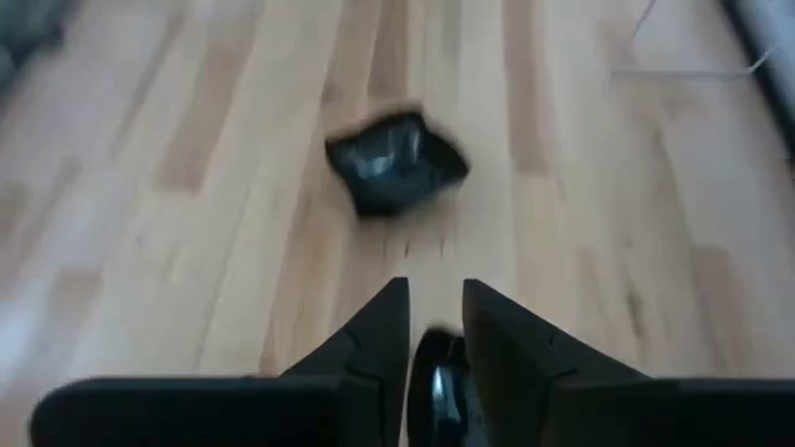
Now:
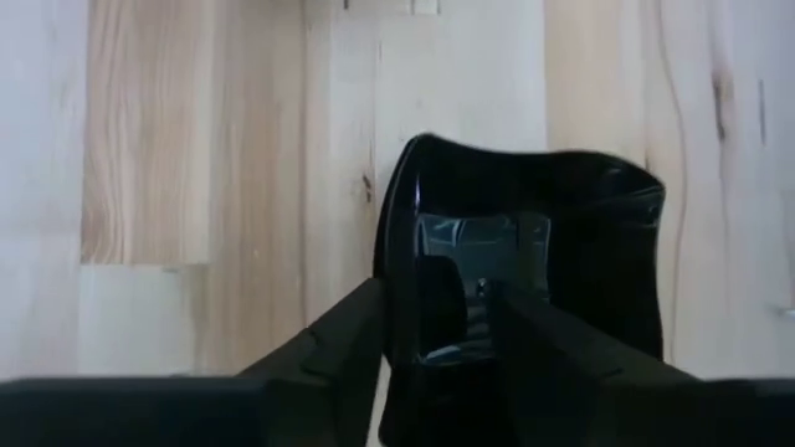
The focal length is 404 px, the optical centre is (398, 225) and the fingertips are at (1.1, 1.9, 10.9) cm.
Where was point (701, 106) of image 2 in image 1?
[620, 311]
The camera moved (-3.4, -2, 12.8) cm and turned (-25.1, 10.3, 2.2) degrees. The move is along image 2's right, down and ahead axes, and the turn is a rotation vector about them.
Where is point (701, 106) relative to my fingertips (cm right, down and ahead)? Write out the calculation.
Match in image 1: (620, 311)
Lens distortion: small
Without the rotation = (620, 311) rotated by (25.1, -10.3, -2.2) degrees = (533, 124)
Shift in x = 533 − 701 = -168 px
Pixels from centre = 533 − 398 = 135 px
Depth = (focal length × move right − pixels from centre × move ahead) ÷ shift = (404 × (-3.4) − 135 × 12.8) ÷ (-168) = (-1373.6 − 1728) ÷ (-168) = -3101.6 ÷ (-168) = 18.5 cm
Right of the camera = (x − centre x) × depth ÷ focal length = (701 − 398) × 18.5 ÷ 404 = 13.9 cm
Down from the camera = (y − centre y) × depth ÷ focal length = (106 − 225) × 18.5 ÷ 404 = -5.4 cm
Offset = (right, down, depth) − fingertips = (13.9, -5.4, 18.5) − (1.1, 1.9, 10.9) = (12.8, -7.3, 7.6) cm
Would the fingertips close on that exact spot? no
